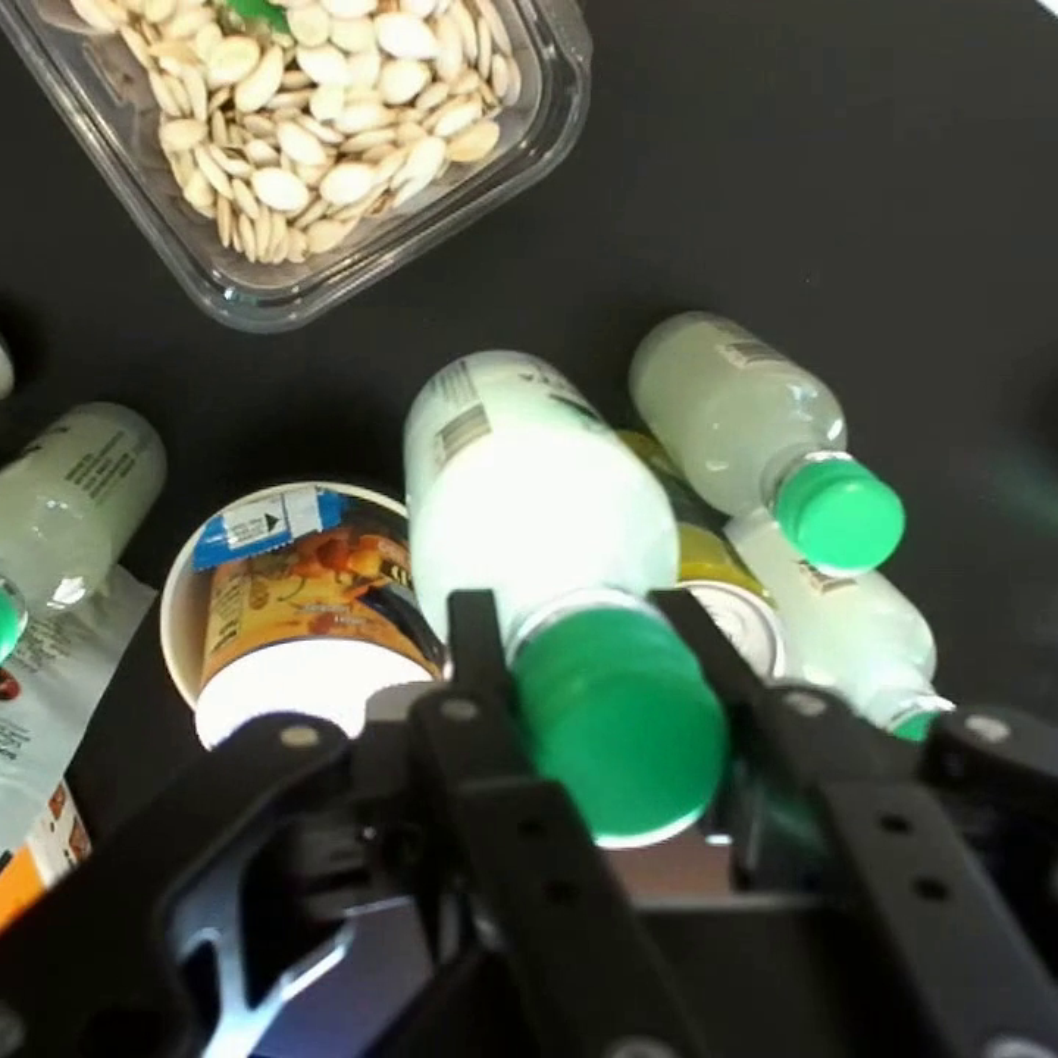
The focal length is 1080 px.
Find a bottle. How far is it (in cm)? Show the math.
Position in the image: (745, 420)
Opposite edges: (723, 513), (814, 376)
Apparent size = sqrt((814 - 723)^2 + (513 - 376)^2) = 164 px
True size ≈ 4.7 cm
Depth = focal length * true size / apparent size = 1080 * 4.7 / 164 = 31.0 cm
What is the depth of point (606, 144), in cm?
38.7
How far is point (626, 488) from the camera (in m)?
0.188
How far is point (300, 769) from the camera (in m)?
0.113
